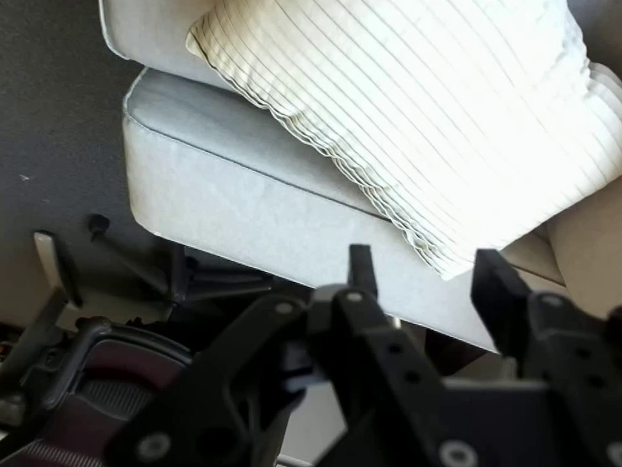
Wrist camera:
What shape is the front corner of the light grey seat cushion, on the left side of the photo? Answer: The corner is rounded.
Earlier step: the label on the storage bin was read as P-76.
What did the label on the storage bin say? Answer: P-76
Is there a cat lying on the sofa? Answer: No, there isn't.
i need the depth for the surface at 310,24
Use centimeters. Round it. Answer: 37cm.
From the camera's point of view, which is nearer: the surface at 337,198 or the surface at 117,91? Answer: The surface at 337,198.
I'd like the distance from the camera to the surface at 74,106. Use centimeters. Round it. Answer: 118cm.
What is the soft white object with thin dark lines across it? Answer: A pillow
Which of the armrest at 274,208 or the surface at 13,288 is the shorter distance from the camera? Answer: The armrest at 274,208.
